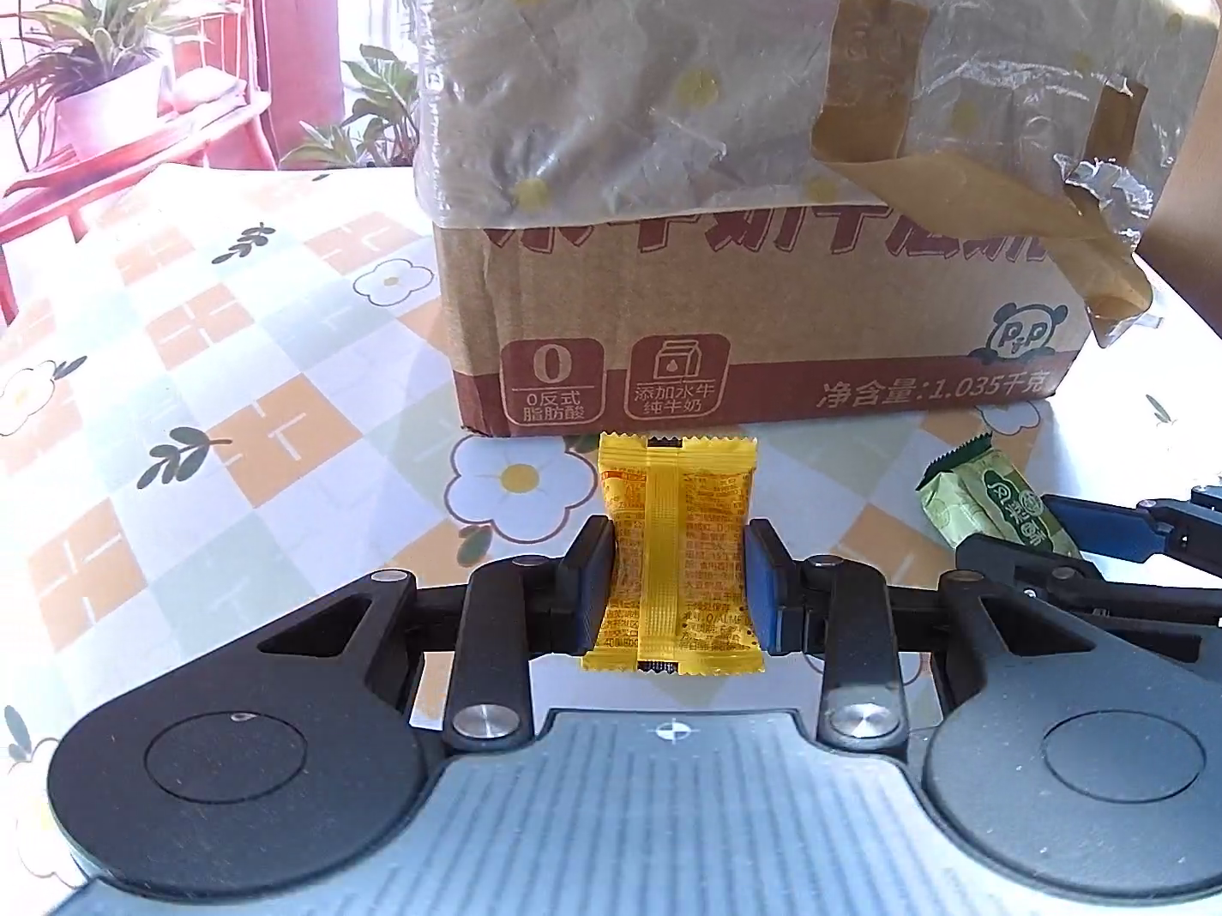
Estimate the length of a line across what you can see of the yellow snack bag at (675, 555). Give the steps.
Actual size ≈ 5.3 cm
Edge pixels: (672, 668), (680, 441)
Apparent size = √((680 - 672)² + (668 - 441)²) = 227 px
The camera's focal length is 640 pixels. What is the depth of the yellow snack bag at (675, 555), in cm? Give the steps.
Depth = focal length · actual size / apparent size = 640 · 5.3 / 227 = 14.9 cm
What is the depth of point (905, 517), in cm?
23.7
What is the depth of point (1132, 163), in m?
0.196
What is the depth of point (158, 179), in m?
0.383
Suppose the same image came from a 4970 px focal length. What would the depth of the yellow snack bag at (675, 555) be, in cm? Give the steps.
Depth = focal length · actual size / apparent size = 4970 · 5.3 / 227 = 116.0 cm
